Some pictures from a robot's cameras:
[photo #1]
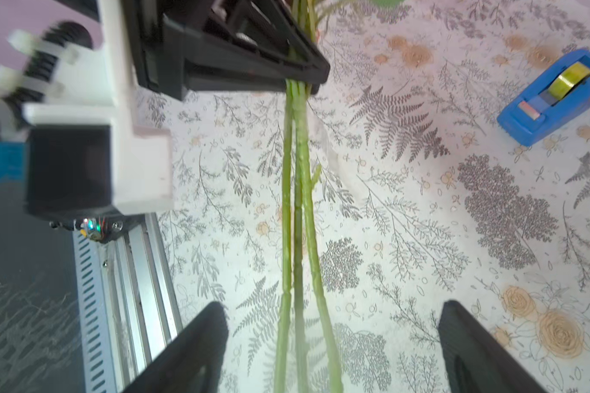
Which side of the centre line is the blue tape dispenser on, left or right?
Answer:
right
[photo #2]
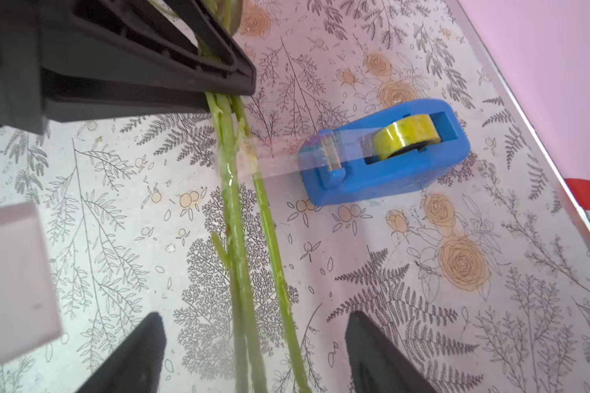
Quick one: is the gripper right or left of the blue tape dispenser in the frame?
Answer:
left
